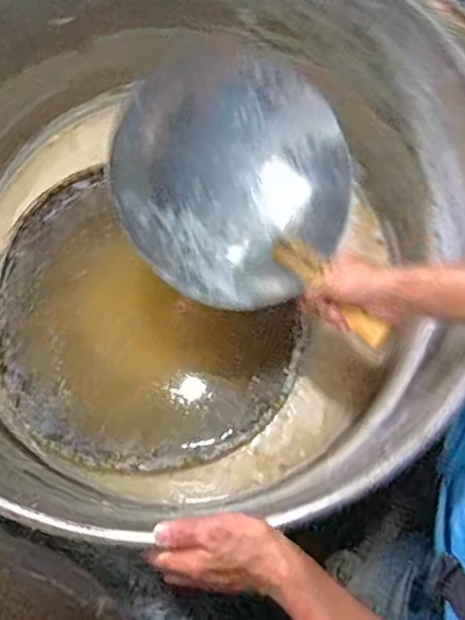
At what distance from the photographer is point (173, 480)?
37.98 inches

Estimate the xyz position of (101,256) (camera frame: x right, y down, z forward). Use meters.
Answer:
(-0.240, -0.104, 1.072)

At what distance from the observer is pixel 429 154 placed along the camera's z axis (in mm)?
833

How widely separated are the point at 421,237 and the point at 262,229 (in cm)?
32.6

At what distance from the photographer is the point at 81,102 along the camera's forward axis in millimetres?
1050

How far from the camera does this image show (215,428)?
1010 millimetres

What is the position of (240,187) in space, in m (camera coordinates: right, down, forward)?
(0.011, -0.153, 0.710)

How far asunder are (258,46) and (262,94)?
31.4 centimetres

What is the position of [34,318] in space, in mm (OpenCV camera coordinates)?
(-338, 9, 1012)

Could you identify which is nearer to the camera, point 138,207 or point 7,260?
point 138,207

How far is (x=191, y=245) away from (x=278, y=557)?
12.95 inches

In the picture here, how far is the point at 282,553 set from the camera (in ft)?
1.680

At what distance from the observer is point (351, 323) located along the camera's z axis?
642mm

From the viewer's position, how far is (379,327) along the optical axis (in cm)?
62.5

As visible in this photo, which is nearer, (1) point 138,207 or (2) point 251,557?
(2) point 251,557

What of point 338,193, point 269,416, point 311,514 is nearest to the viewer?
point 311,514

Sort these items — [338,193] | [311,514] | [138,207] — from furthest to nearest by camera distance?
[338,193]
[138,207]
[311,514]

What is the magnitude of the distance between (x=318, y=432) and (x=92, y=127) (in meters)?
0.688

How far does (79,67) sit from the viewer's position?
973 millimetres

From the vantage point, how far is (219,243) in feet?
2.270

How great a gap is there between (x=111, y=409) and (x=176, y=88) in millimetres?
556

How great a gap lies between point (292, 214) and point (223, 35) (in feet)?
1.386

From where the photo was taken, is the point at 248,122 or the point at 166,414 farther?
the point at 166,414
